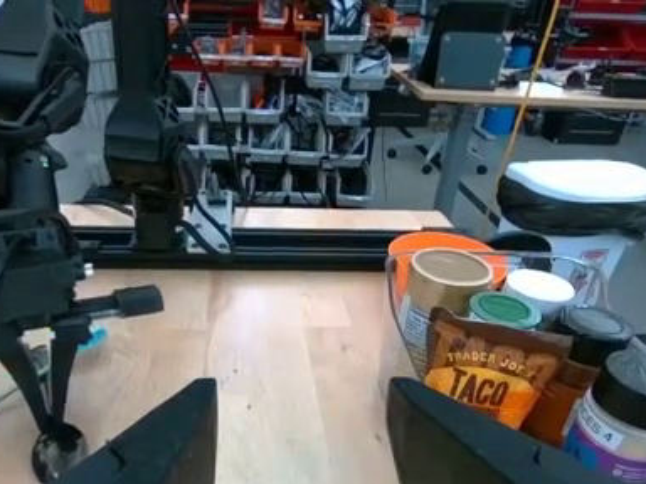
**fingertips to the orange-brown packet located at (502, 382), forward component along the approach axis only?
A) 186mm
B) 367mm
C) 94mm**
A

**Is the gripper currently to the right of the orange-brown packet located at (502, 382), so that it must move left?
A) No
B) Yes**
A

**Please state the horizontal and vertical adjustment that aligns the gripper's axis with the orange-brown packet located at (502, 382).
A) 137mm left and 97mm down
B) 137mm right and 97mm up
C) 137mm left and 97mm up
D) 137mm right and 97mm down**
D

